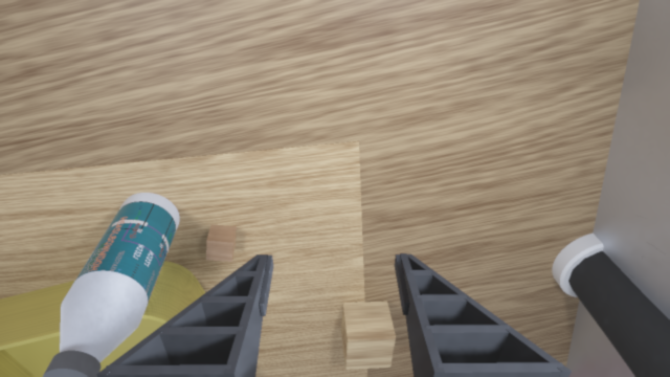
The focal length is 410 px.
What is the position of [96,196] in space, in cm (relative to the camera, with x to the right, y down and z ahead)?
(-23.0, 0.8, 39.7)

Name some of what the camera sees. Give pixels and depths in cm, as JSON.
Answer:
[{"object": "block", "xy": [221, 243], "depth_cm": 40.8}, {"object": "bottle", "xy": [114, 285], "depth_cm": 30.2}]

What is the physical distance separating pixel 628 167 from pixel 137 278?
1.475ft

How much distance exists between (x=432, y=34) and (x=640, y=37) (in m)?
0.176

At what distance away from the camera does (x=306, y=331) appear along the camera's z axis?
0.530 m

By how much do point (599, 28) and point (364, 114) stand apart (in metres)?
0.210

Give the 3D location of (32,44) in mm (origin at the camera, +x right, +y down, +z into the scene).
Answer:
(-235, -112, 320)

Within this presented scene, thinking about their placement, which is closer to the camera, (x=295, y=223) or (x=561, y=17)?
(x=561, y=17)

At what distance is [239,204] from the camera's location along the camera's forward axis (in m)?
0.415

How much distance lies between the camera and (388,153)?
0.397 meters

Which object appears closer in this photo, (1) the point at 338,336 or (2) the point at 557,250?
(2) the point at 557,250

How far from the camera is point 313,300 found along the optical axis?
0.499 meters

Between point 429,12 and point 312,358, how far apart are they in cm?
45.3

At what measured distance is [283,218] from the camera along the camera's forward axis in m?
0.429

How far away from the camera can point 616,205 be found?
1.388ft

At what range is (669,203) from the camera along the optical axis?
1.150 feet

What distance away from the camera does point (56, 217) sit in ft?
1.333

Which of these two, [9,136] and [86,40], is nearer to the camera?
[86,40]
